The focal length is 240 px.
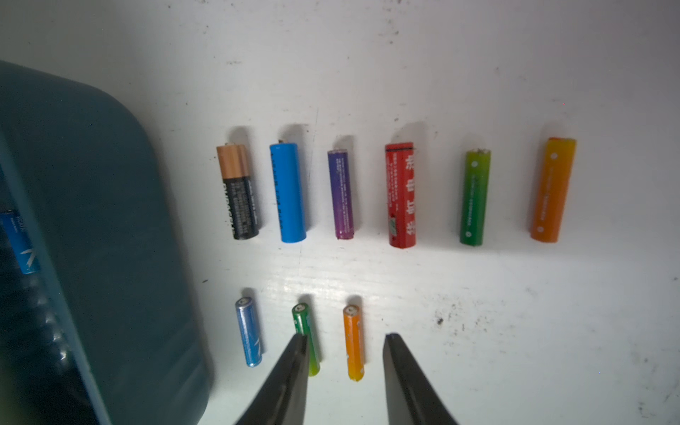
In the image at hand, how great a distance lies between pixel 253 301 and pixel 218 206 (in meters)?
0.061

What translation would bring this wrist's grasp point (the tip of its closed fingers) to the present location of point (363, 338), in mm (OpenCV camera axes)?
(14, 22, 53)

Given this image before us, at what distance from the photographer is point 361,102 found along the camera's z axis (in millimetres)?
117

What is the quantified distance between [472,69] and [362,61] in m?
0.050

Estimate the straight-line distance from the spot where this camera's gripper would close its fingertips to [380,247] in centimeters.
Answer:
5.4

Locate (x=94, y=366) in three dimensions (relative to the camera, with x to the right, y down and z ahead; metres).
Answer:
(-0.103, 0.060, 0.100)

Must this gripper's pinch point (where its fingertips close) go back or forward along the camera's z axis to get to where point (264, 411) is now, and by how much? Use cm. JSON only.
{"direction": "back", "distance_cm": 3.5}

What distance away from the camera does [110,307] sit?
110 millimetres

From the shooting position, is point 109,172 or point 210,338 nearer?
point 109,172

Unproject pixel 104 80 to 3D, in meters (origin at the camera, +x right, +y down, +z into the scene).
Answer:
(-0.137, -0.071, 0.138)

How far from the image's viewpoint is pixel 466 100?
11.0 cm

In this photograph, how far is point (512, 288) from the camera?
12.5 centimetres

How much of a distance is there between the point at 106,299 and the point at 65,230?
3.3cm

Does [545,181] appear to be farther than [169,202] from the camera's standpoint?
No

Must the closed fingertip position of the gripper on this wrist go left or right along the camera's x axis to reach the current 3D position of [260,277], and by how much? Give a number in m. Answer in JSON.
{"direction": "left", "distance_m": 0.051}

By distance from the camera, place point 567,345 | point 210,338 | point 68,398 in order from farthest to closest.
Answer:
point 68,398
point 210,338
point 567,345

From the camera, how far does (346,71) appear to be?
0.378 feet

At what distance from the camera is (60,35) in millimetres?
136

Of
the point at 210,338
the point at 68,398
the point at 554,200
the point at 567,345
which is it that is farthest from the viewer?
the point at 68,398

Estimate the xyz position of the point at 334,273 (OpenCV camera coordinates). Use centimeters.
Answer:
(-0.3, 3.4, 14.1)

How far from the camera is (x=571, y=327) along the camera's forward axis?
0.125m

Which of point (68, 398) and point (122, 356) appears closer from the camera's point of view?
point (122, 356)

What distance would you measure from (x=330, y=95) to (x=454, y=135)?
0.063 meters

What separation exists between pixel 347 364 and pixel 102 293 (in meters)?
0.134

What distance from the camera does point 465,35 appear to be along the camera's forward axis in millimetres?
104

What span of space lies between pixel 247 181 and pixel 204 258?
63 millimetres

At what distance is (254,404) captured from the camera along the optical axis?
0.204 ft
